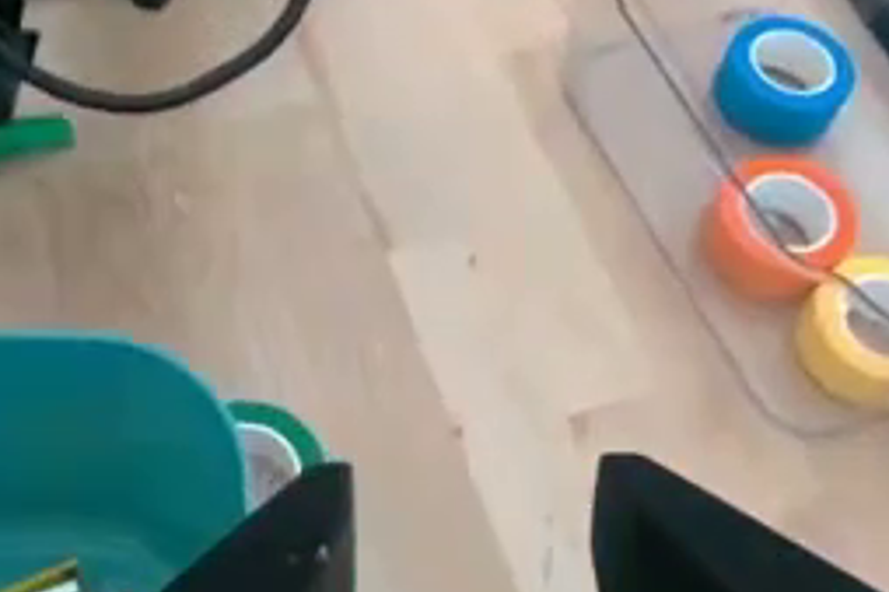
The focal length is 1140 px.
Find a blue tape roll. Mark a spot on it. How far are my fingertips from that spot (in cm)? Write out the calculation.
Where the fingertips would meet: at (471, 502), depth ≈ 10.9 cm
Blue tape roll: at (789, 61), depth ≈ 55.9 cm
Forward = object depth - fingertip depth = 55.9 - 10.9 = 45.0 cm
Right of the fingertips ≈ 20.1 cm
Down from the fingertips ≈ -14.1 cm
Distance = sqrt(forward^2 + right^2 + down^2) = sqrt(45.0^2 + 20.1^2 + (-14.1)^2) = 51.3 cm
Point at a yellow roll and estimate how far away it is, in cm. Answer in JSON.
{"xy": [866, 359], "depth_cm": 46.7}
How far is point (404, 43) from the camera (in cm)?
57.4
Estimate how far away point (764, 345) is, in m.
0.497
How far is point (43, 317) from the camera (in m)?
0.475
